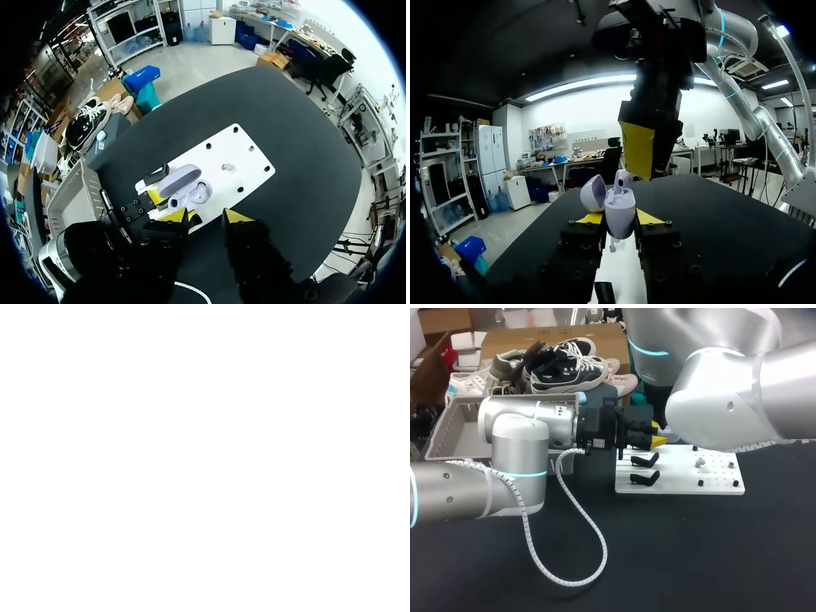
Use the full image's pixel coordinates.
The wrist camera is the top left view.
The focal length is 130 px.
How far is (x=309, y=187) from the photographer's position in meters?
0.27

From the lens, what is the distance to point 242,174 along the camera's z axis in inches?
11.25

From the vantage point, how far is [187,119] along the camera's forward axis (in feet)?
1.15

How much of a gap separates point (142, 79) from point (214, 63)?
1214 mm

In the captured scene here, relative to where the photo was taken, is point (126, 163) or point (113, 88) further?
point (113, 88)

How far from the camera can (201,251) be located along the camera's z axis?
237 millimetres

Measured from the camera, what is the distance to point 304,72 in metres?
1.34

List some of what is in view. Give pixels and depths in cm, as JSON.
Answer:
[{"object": "loose earbud", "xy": [227, 167], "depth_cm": 26.2}, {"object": "white board", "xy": [244, 155], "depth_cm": 30.0}]

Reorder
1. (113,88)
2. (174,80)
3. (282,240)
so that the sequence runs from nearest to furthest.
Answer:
(282,240) → (113,88) → (174,80)

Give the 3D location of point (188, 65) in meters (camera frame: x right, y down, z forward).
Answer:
(-0.255, -1.390, 1.639)

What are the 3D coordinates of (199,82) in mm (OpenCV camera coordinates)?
(-79, -954, 1473)

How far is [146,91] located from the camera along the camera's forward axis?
3.332 feet

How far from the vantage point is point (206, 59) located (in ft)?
5.54

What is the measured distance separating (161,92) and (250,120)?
1.46 m

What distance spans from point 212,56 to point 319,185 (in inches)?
90.98

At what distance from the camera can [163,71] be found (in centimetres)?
163.0

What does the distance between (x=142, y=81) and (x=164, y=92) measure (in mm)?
458

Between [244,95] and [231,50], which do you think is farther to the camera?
[231,50]
